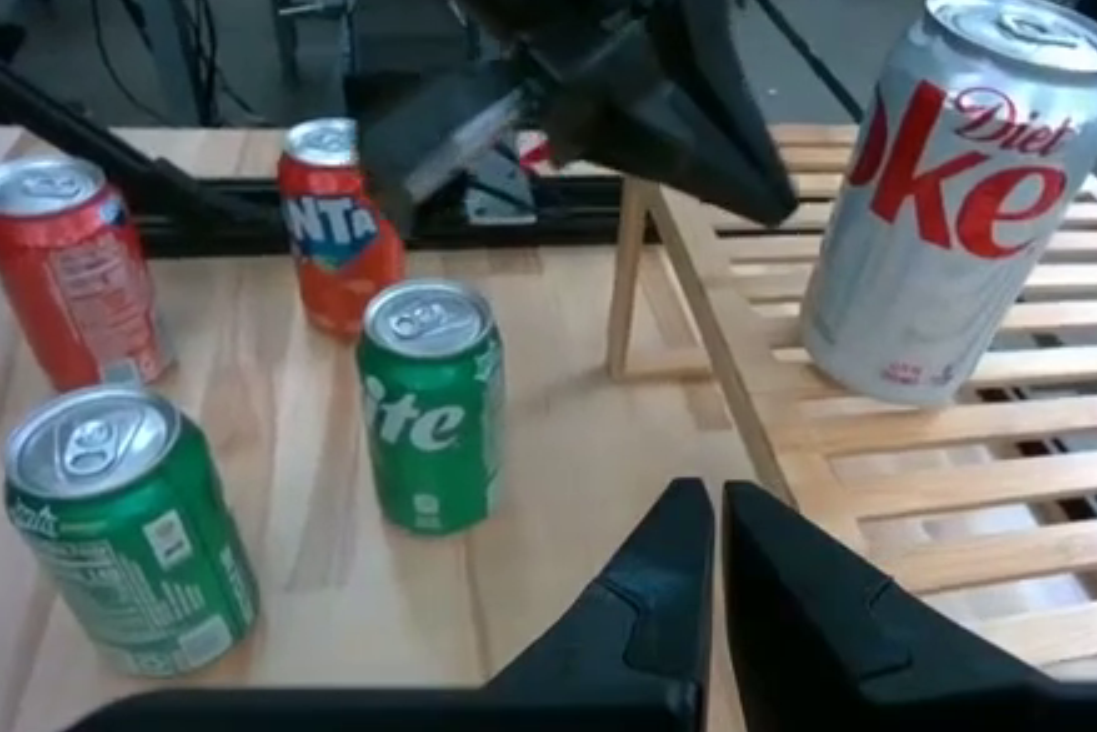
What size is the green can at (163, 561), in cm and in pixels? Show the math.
Physical span ~ 12.4 cm
Endpoints: (55, 400), (224, 651)
Span in pixels = sqrt((224 - 55)**2 + (651 - 400)**2) = 303 px
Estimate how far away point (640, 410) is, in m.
0.50
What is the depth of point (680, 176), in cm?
25.5
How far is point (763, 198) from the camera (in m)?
0.25
